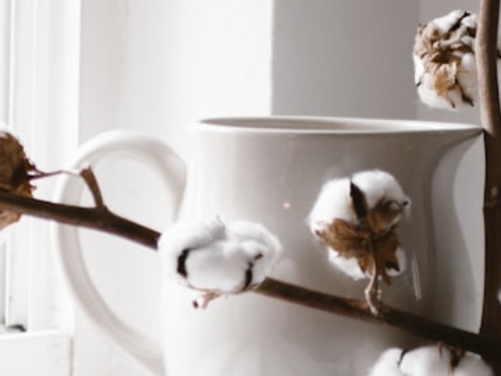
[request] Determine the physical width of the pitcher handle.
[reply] Roughly 48 millimeters.
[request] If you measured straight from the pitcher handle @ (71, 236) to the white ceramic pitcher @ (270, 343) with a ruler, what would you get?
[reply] Roughly 98 millimeters.
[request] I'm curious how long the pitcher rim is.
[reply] Roughly 121 millimeters.
